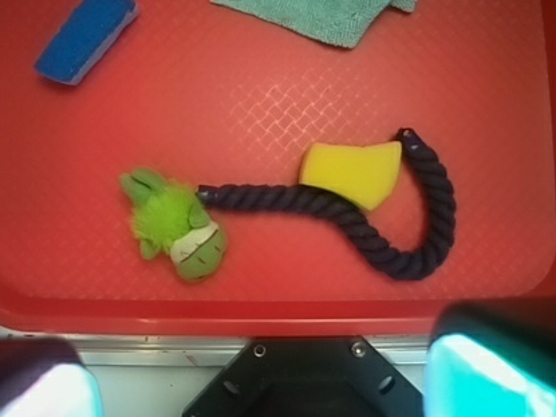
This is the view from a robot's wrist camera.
need distance the blue sponge at (87, 34) to the spot at pixel (442, 262)
Round it.
10in
need distance the spot at pixel (107, 181) to the spot at pixel (52, 54)
Round it.
3in
need distance the spot at pixel (205, 408) to the spot at pixel (306, 219)
Round it.
5in
need distance the spot at pixel (7, 306) to the spot at pixel (245, 188)
Round it.
6in
Tell me how far into the scene the spot at pixel (442, 262) sits, measured from the camera. Round it.
11in
How far back from the lens is the blue sponge at (87, 34)? Round it.
10in
Find the distance between the spot at pixel (205, 408) and the camera. Round it.
10in
How far back from the lens is the spot at pixel (306, 219)? Round it.
11in
